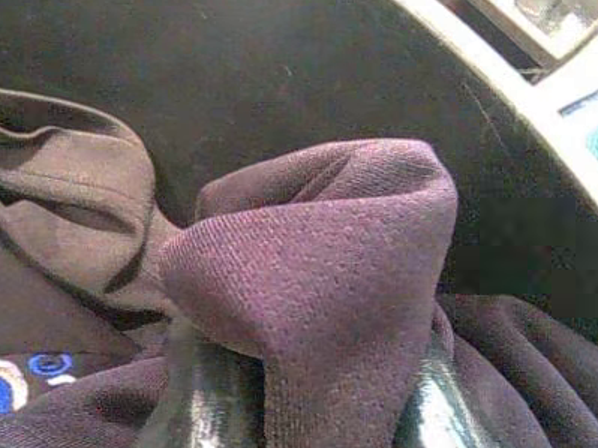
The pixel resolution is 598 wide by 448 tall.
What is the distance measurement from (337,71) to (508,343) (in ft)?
0.28

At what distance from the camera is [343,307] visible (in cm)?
6.1

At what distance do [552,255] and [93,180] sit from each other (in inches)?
5.67

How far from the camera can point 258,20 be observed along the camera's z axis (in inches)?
6.45

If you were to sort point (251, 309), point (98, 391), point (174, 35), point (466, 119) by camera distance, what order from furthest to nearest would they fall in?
point (174, 35), point (466, 119), point (98, 391), point (251, 309)

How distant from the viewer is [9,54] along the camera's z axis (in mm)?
192

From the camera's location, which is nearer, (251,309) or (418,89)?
(251,309)

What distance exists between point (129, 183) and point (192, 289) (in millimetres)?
155

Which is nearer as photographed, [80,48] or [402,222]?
[402,222]

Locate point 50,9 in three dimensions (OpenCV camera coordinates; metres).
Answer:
(-0.075, -0.065, 0.182)

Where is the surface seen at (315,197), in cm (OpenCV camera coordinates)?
(0.2, -0.3, 7.9)

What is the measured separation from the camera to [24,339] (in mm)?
190

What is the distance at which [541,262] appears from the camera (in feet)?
0.49

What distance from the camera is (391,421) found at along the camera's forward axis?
0.200 ft

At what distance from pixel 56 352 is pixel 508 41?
1.020ft

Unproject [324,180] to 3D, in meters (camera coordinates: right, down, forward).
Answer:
(0.003, -0.005, 0.080)

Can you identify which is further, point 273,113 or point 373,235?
point 273,113

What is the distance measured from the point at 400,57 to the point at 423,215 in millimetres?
90

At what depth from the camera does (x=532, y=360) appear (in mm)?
102

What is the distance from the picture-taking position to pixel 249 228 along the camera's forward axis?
65 millimetres

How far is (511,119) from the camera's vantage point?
139 millimetres

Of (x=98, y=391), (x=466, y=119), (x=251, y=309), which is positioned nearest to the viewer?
(x=251, y=309)

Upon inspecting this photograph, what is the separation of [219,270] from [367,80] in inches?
4.28
